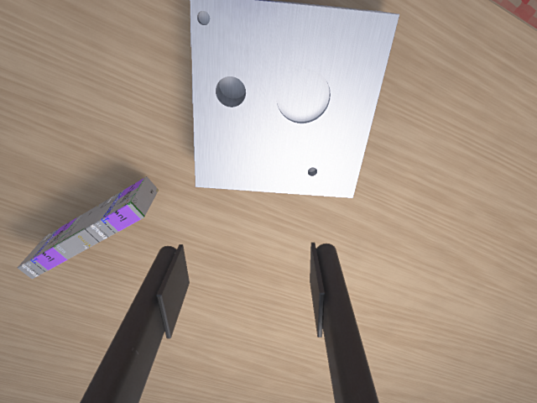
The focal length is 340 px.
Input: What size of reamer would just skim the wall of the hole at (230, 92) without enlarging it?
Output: 2.7 centimetres
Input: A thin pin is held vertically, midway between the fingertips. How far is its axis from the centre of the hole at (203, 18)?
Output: 7.1 centimetres
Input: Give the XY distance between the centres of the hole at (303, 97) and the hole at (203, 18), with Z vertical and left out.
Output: 10.5 centimetres
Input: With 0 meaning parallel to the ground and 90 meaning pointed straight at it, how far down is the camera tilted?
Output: 58°
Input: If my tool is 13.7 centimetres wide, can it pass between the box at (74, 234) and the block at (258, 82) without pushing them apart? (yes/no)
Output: No
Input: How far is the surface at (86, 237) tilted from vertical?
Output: 90°
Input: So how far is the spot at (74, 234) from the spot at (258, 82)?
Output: 26.0 centimetres
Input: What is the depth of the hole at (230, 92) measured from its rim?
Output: 2.9 centimetres
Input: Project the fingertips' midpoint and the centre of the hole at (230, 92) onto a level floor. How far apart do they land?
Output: 2.5 centimetres
